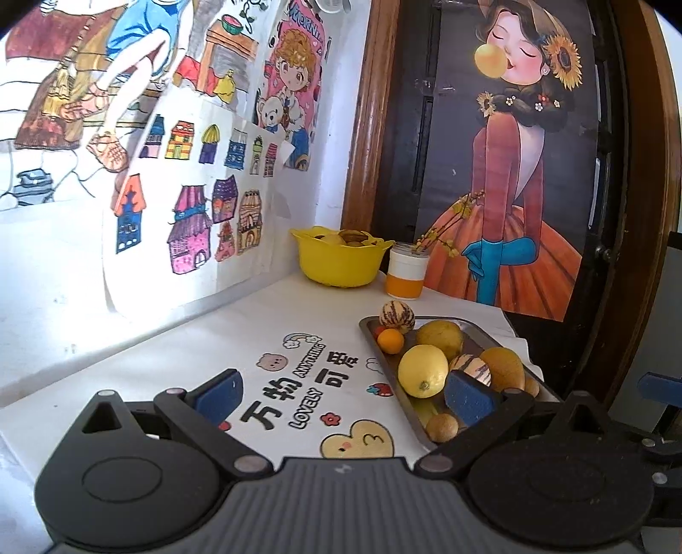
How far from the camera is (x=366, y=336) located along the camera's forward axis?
0.428 m

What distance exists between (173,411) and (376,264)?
582mm

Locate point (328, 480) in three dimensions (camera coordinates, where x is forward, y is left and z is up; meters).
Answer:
(0.053, 0.003, -0.035)

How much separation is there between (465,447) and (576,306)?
1141 mm

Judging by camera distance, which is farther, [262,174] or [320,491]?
[262,174]

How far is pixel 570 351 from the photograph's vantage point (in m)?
0.931

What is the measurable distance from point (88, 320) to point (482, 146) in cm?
101.7

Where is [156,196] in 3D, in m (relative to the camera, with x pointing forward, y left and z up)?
(0.291, 0.205, 0.108)

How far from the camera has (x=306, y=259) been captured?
62.6 centimetres

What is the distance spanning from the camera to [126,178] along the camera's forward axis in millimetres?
244

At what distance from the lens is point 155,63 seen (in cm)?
21.9

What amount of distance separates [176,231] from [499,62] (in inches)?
41.32

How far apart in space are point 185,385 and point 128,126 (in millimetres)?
264

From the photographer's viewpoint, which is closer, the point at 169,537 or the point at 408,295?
the point at 169,537

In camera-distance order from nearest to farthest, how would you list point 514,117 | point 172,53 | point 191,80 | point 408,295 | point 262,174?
point 172,53 → point 191,80 → point 262,174 → point 408,295 → point 514,117

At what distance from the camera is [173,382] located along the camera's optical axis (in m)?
0.265

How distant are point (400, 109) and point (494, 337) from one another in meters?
0.741

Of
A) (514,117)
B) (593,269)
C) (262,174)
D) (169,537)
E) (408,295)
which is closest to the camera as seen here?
(169,537)

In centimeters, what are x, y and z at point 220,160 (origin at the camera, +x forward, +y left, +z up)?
(37.1, 16.3, 17.9)

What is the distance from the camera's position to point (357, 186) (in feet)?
2.409

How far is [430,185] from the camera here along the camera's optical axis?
0.896 meters

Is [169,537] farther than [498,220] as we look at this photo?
No

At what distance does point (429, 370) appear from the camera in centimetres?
30.0
